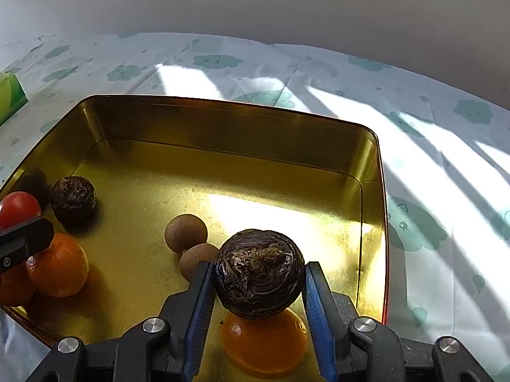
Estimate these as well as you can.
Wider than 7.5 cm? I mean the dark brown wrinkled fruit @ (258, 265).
no
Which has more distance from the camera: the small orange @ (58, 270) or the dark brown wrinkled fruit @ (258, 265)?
the small orange
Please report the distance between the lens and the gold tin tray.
around 21.6 cm
